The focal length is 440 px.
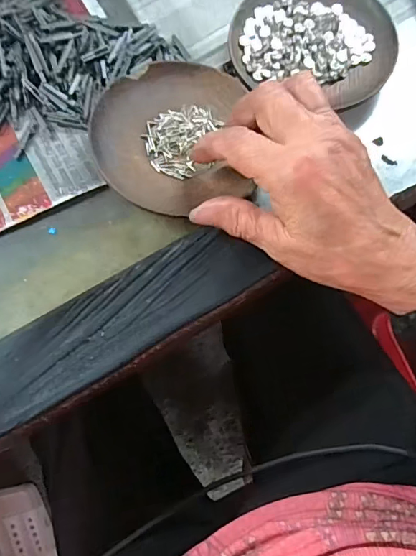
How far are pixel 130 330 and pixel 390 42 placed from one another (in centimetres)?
27.0

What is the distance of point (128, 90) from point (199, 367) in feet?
2.214

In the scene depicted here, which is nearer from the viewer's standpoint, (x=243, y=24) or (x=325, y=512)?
(x=325, y=512)

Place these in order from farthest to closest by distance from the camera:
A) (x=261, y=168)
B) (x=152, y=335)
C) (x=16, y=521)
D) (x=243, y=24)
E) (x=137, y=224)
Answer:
(x=16, y=521) → (x=243, y=24) → (x=137, y=224) → (x=152, y=335) → (x=261, y=168)

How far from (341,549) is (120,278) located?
0.213 metres

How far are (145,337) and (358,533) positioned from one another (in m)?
0.180

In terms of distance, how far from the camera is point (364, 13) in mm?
348

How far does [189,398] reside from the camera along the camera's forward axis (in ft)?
2.908

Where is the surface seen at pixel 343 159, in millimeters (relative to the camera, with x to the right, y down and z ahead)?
(68, -57, 236)

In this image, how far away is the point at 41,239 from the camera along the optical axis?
0.943ft

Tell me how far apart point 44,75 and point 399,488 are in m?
0.401

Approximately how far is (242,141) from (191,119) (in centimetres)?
8.4

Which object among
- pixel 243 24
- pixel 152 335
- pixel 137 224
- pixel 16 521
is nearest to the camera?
pixel 152 335

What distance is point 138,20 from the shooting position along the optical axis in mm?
360

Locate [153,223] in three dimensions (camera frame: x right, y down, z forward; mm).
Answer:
(-37, -33, 293)

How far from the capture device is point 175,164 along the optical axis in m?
0.300

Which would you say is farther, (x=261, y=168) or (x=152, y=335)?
(x=152, y=335)

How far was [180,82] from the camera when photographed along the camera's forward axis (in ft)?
1.050

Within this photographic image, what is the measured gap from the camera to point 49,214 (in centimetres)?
29.5

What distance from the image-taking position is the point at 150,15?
1.192 feet

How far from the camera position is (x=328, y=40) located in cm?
34.0

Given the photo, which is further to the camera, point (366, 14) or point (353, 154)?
point (366, 14)

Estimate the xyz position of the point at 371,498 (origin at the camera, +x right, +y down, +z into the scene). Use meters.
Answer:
(0.120, 0.163, 0.309)
